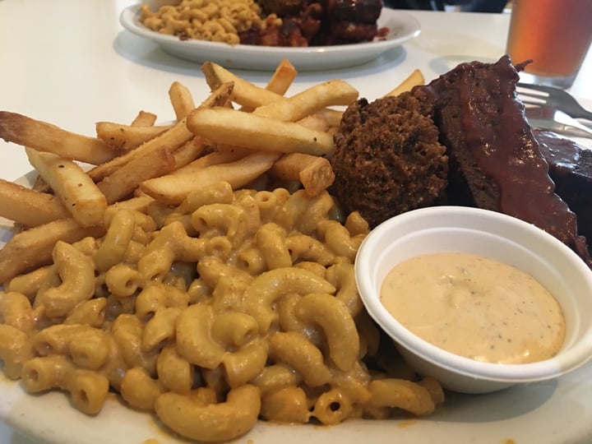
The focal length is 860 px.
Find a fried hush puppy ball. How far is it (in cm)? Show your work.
Position in the image: (388, 159)
Endpoints: (373, 226), (400, 94)
Span in pixels = sqrt((400 - 373)^2 + (226 - 94)^2) = 135 px
True span: about 5.2 cm
Depth = focal length * true span / span in pixels = 860 * 5.2 / 135 = 33.1 cm
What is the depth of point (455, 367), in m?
0.27
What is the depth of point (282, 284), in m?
0.29
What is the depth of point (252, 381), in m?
0.28
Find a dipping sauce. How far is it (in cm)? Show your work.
Position in the image: (474, 307)
Endpoints: (384, 282), (563, 333)
Span in pixels = sqrt((563 - 384)^2 + (333 - 282)^2) = 186 px
True span: about 6.4 cm
Depth = focal length * true span / span in pixels = 860 * 6.4 / 186 = 29.6 cm
